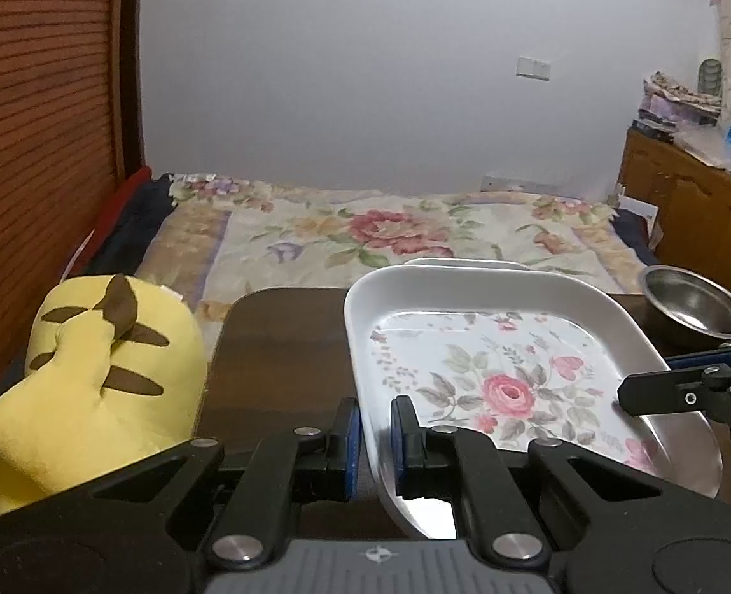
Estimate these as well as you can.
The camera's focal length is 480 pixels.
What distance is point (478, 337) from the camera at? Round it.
Approximately 0.21 m
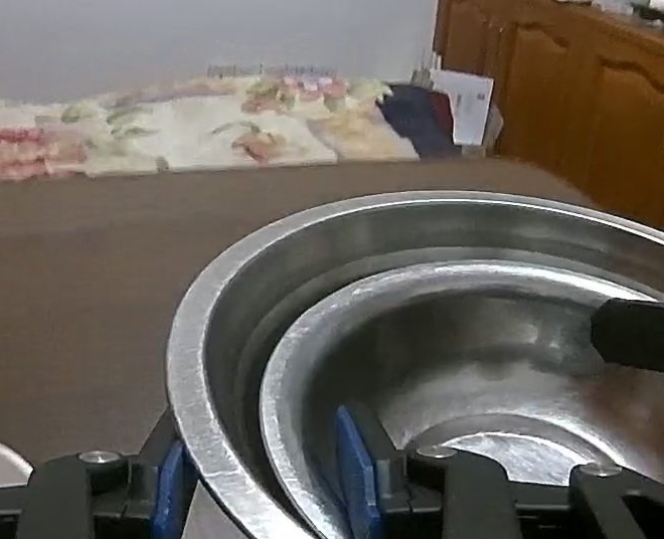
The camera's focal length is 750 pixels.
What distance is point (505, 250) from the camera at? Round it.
Approximately 0.22 m
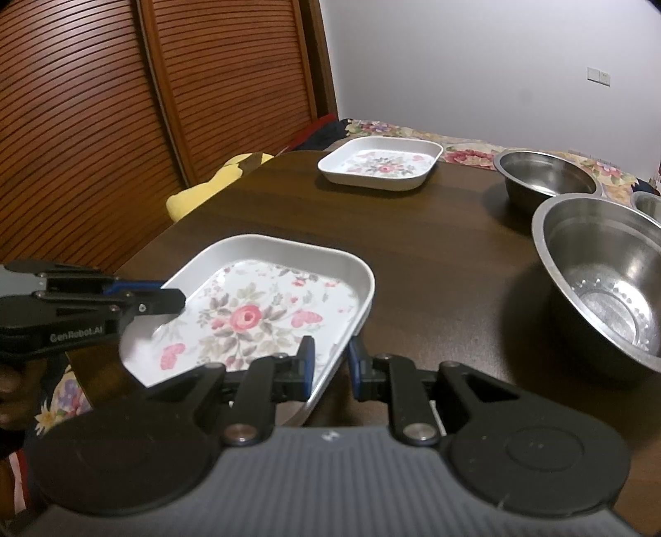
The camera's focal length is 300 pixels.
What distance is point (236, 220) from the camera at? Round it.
Approximately 0.35 m
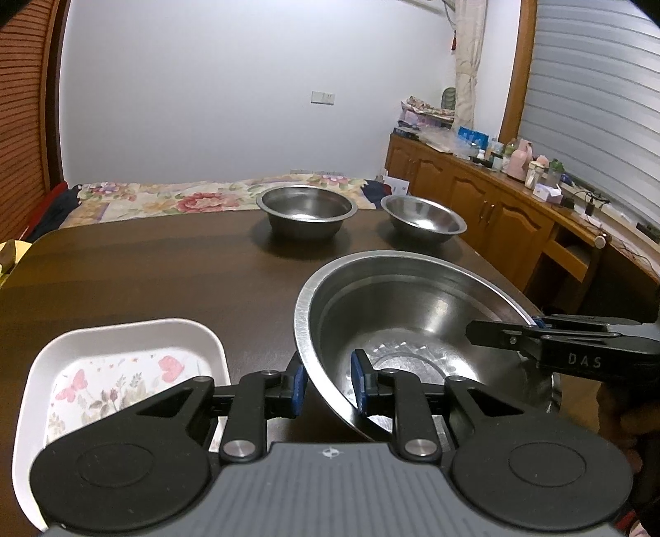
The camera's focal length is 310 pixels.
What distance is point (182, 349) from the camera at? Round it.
Approximately 0.20 m
